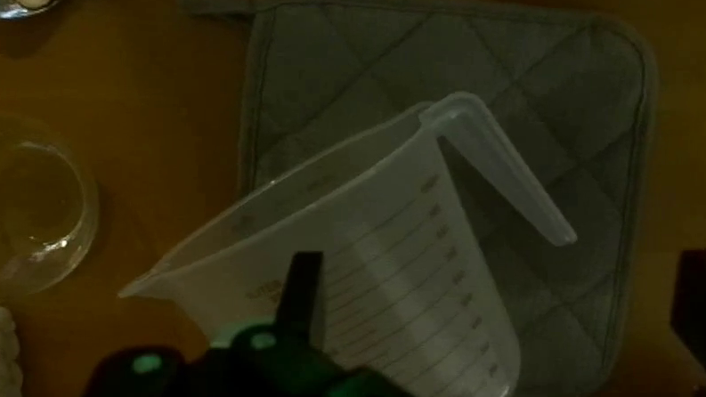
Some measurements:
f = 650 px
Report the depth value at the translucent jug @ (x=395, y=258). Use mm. Somewhere near 222 mm.
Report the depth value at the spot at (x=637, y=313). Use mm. Somewhere near 347 mm.
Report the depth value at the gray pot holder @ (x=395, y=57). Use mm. Somewhere near 331 mm.
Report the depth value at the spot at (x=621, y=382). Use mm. Somewhere near 353 mm.
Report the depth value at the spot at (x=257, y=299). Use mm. Somewhere near 224 mm.
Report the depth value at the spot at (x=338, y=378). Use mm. Somewhere near 98 mm.
